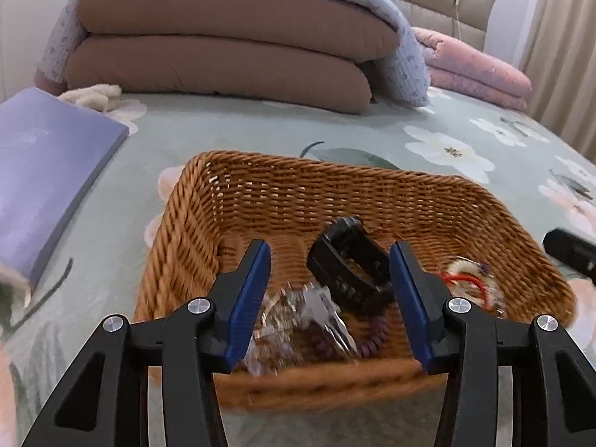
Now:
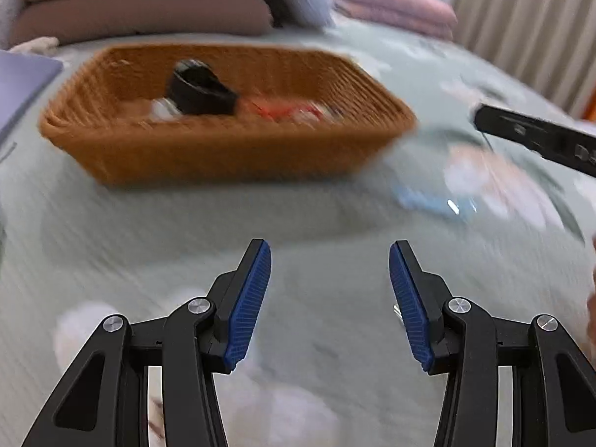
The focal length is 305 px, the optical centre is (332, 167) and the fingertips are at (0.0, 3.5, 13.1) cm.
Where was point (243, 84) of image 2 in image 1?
[377, 219]
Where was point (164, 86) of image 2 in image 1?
[277, 217]
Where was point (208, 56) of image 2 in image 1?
[336, 180]
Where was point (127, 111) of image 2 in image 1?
[234, 252]
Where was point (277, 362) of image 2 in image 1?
out of view
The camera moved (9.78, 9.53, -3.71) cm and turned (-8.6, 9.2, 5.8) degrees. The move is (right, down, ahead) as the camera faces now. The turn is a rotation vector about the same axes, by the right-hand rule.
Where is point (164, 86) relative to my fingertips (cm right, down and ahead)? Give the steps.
Match in image 1: (277, 217)
Lens distortion: too large to triangulate
Depth by eye ≈ 28.0 cm
Right of the camera ≈ -17.8 cm
Down from the camera ≈ -8.6 cm
Offset = (right, down, depth) - fingertips = (-17.8, -8.6, 28.0) - (0.0, 3.5, 13.1) = (-17.8, -12.1, 14.9) cm
Would closing now pinch that exact spot? no
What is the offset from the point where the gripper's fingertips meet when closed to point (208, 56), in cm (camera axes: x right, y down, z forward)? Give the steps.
Match in image 1: (336, 180)
Lens distortion: too large to triangulate
Depth by eye ≈ 29.2 cm
Right of the camera ≈ -13.3 cm
Down from the camera ≈ -11.8 cm
Offset = (right, down, depth) - fingertips = (-13.3, -11.8, 29.2) - (0.0, 3.5, 13.1) = (-13.3, -15.3, 16.1) cm
Would closing now pinch that exact spot? no
